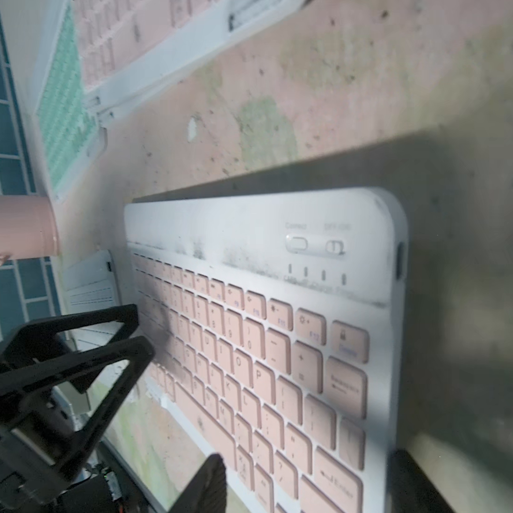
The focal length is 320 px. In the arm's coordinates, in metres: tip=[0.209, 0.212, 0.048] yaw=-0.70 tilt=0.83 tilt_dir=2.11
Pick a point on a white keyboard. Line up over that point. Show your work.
White keyboard: pixel (271, 278)
Going straight down, the gripper lands at: (337, 437)
Error right in the image ≈ -0.034 m
Error up in the image ≈ 0.046 m
Image right, in the arm's axes = (cos(yaw), sin(yaw)) = (cos(-0.70), sin(-0.70)) = (0.765, -0.644)
Image up, in the arm's axes = (-sin(yaw), cos(yaw)) = (0.644, 0.765)
Move = error right · image right + error up · image up = -0.034 · (0.765, -0.644) + 0.046 · (0.644, 0.765) = (0.004, 0.057) m
Goal = tip + move = (0.209, 0.212) + (0.004, 0.057) = (0.213, 0.269) m
Length of the move = √(0.004² + 0.057²) = 0.057 m
Lined up before the move (within 0.02 m)? 0.057 ≥ 0.02, so no
